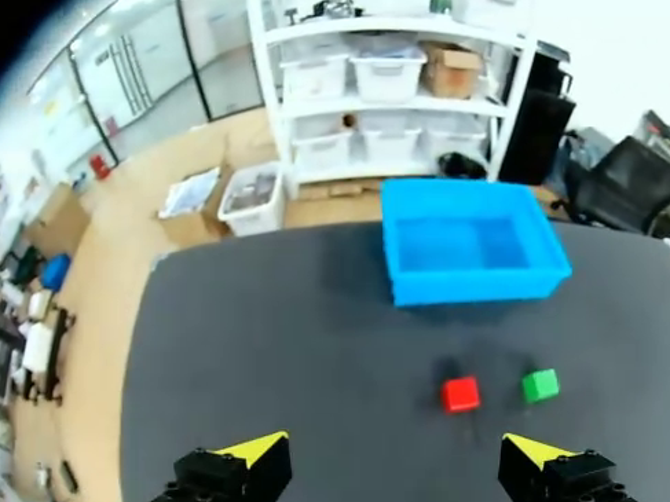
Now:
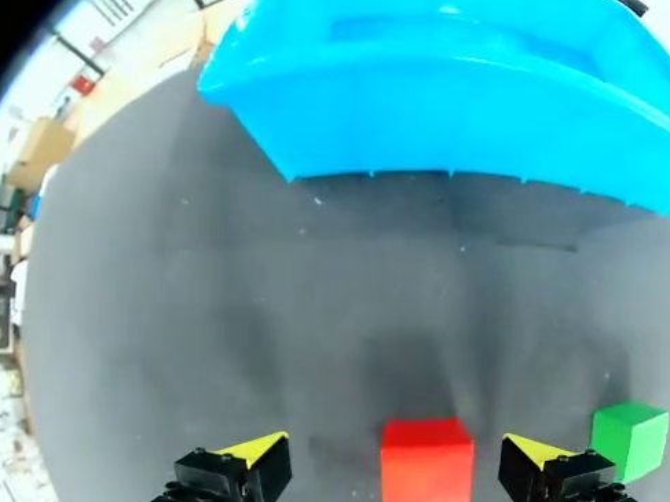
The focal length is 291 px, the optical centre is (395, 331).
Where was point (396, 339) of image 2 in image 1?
[443, 358]
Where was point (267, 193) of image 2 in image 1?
[389, 310]
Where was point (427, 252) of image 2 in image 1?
[449, 330]
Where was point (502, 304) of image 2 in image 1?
[476, 344]
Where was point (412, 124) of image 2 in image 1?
[443, 290]
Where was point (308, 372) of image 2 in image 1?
[414, 371]
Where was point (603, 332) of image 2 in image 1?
[518, 350]
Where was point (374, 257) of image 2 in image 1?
[432, 333]
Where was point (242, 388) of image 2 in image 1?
[387, 380]
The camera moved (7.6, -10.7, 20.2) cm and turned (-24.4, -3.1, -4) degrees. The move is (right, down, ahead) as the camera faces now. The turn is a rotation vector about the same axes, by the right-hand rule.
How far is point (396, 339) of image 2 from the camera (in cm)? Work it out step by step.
Match in image 1: (443, 358)
Lens distortion: small
With the camera's turn undone = (443, 358) rotated by (24.4, 3.1, 4) degrees = (465, 234)
Parallax in y = 234 - 339 = -105 px
Pixels from centre = 234 - 331 = -97 px
Depth = (focal length · move down - pixels from centre · move ahead) / parallax = (291 · (-10.7) - (-97) · 20.2) / (-105) = (-3113.7 - (-1959.4)) / (-105) = -1154.3 / (-105) = 11.0 cm
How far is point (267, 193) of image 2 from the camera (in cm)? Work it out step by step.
Match in image 1: (389, 310)
Lens distortion: too large to triangulate
Depth by eye ≈ 11.2 cm
